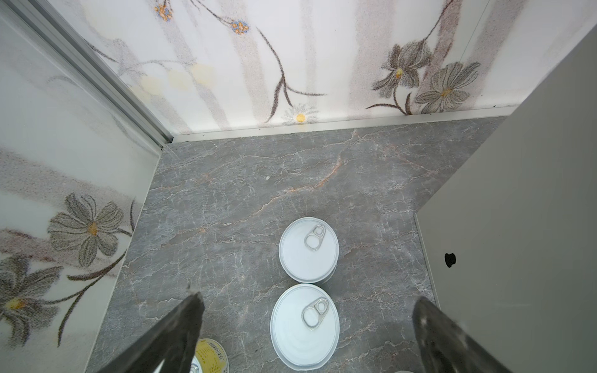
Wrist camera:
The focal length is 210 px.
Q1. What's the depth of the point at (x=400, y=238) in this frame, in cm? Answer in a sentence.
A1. The point at (x=400, y=238) sits 31.3 cm from the camera.

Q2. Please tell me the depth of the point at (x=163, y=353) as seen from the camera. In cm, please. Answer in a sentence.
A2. The image puts the point at (x=163, y=353) at a depth of 7.3 cm.

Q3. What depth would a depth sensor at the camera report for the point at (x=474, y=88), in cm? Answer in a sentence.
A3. In camera coordinates, the point at (x=474, y=88) has a depth of 38.8 cm.

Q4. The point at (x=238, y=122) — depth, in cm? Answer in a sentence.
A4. The estimated depth of the point at (x=238, y=122) from the camera is 46.5 cm.

